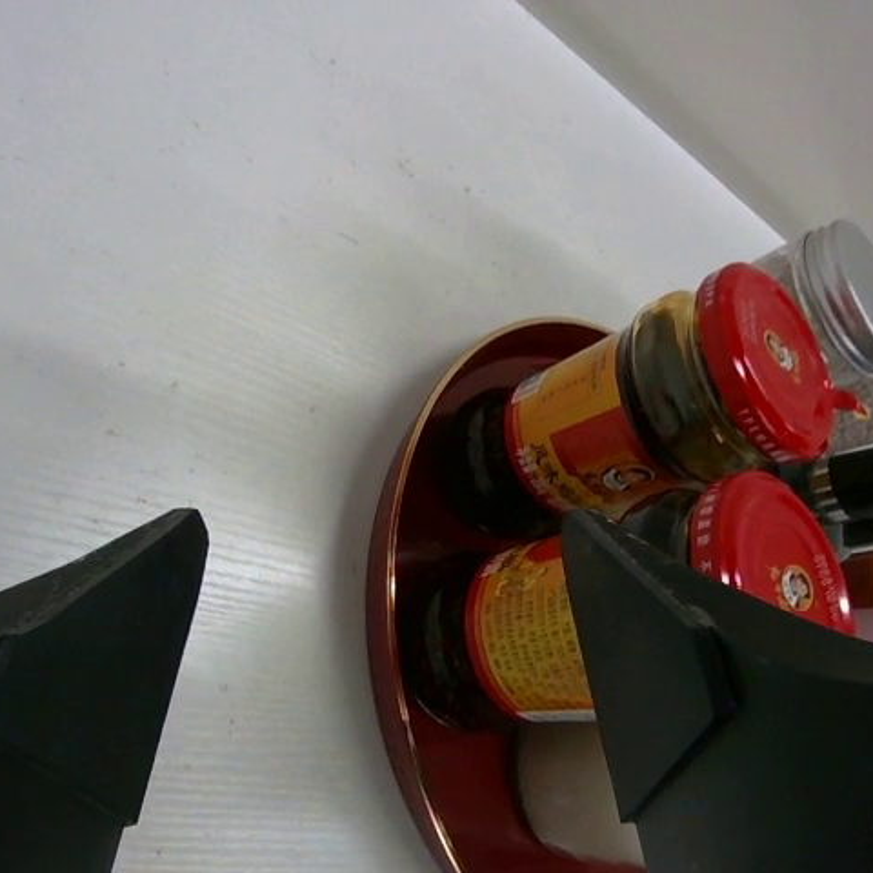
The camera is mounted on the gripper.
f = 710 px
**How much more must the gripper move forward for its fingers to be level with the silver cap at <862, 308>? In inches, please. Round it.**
Approximately 4 inches.

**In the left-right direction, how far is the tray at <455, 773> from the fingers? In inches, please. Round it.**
About 1 inch right.

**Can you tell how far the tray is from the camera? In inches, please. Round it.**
Around 10 inches.

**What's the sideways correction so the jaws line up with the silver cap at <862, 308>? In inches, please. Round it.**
6 inches right, roughly.

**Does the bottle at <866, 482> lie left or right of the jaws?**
I'd say right.

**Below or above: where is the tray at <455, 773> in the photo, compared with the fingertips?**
In the photo, the tray at <455, 773> is below the fingertips.

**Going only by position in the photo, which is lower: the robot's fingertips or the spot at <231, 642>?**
The spot at <231, 642> is lower in the photo.

